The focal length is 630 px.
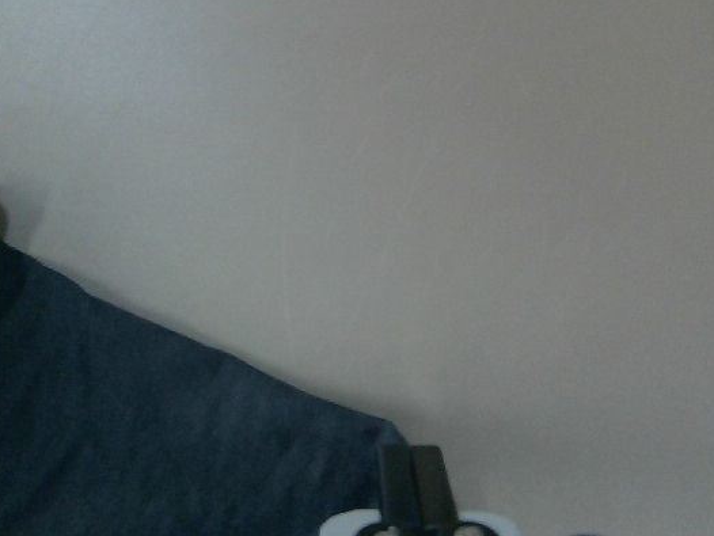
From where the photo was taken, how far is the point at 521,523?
15.8 centimetres

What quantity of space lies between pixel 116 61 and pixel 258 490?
16.7 centimetres

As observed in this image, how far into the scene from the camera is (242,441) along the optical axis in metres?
0.17

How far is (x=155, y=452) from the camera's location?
0.581 ft

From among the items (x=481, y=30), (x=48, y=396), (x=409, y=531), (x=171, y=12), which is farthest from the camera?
(x=171, y=12)

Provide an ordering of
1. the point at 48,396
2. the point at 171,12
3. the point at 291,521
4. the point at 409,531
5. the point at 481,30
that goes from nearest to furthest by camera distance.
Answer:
the point at 409,531, the point at 291,521, the point at 48,396, the point at 481,30, the point at 171,12

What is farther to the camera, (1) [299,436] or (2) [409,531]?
(1) [299,436]

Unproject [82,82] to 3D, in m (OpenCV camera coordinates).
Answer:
(-0.103, -0.070, 0.235)

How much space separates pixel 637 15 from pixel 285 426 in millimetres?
179

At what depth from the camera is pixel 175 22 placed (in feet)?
0.79

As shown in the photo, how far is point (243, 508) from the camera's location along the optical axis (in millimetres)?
169

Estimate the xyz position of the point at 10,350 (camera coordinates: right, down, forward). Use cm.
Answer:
(-10.6, 2.5, 19.3)

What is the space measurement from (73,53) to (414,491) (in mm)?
209

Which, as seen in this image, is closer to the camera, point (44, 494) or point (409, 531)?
point (409, 531)

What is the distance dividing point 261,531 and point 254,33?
6.71 inches

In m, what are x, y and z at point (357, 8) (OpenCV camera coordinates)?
(0.000, -0.095, 0.228)

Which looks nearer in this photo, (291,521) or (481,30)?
(291,521)

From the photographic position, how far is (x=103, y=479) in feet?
0.58

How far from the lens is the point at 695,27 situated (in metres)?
0.21

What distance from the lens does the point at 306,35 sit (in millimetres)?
227

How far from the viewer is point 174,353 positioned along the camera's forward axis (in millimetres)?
187

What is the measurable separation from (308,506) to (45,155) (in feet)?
0.50

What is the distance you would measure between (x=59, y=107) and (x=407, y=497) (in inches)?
7.46
